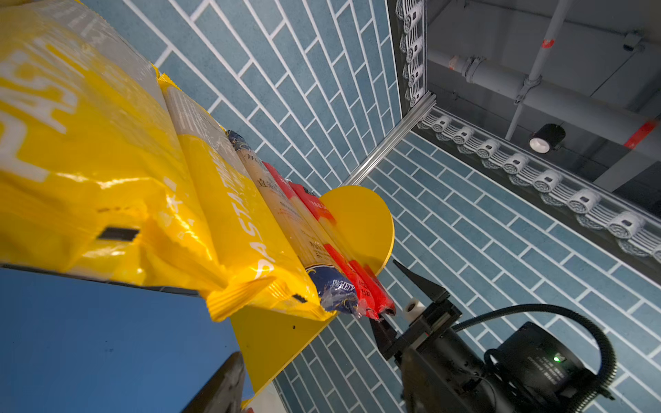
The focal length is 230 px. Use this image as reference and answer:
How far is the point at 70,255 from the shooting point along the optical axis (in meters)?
0.063

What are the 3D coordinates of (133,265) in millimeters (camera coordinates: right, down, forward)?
(-63, 12, 77)

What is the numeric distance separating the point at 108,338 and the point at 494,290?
75.7cm

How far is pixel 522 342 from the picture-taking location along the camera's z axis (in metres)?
0.257

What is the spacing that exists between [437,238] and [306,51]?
546 mm

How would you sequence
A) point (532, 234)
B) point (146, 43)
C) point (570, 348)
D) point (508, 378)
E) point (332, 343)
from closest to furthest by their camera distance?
point (508, 378), point (146, 43), point (570, 348), point (532, 234), point (332, 343)

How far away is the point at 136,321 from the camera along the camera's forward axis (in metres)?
0.348

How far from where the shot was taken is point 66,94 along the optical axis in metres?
0.073

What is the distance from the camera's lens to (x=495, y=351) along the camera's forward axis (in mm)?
271

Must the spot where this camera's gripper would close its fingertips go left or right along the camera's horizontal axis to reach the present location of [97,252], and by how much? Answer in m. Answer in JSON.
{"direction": "left", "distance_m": 0.065}

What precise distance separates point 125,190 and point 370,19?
0.591m

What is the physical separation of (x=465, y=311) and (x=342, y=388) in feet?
1.269

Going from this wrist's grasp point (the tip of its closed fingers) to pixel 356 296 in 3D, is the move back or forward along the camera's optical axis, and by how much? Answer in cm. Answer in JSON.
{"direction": "forward", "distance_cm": 11.7}

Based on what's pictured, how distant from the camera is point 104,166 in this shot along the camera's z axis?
6.4cm

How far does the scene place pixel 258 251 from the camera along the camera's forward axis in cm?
11.5

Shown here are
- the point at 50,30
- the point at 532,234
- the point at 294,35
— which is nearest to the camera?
the point at 50,30

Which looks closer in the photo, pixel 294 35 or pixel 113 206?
pixel 113 206

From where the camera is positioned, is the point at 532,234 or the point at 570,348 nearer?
the point at 570,348

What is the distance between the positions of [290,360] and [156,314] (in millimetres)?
235

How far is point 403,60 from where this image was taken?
609mm

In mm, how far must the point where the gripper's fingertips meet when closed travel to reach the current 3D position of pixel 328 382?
694

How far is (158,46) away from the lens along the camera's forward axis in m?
0.326

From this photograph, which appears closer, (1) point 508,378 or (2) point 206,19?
(1) point 508,378

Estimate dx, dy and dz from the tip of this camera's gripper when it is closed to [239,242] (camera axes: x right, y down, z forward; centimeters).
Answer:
(-3.9, -4.3, 1.7)

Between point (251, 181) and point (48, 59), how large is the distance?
15.1 cm

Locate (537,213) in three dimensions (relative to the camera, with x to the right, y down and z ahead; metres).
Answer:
(0.537, -0.026, 0.574)

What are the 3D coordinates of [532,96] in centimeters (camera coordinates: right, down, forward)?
(159.4, -90.7, 175.3)
